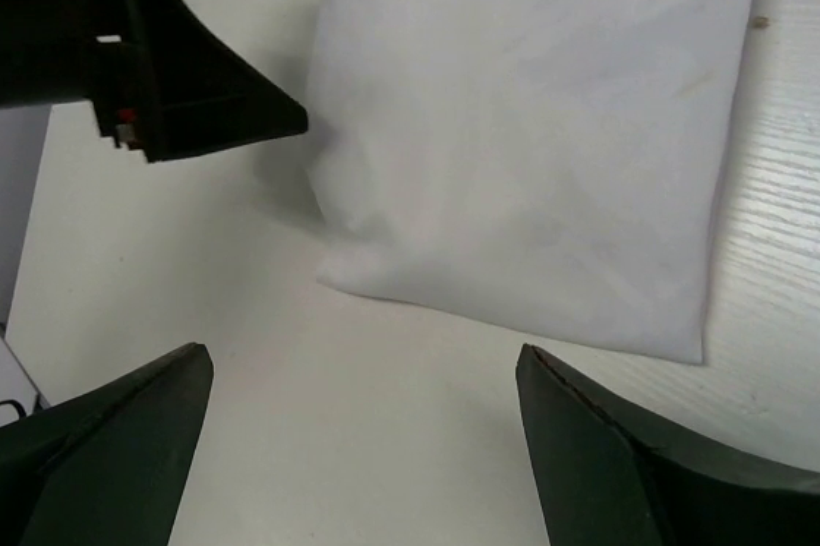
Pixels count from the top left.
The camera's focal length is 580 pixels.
| the cloth at (x=522, y=94) offset from the jaw tips along pointing direction | 0.180 m |
| lateral correction for the cloth at (x=522, y=94) | right: 0.073 m |
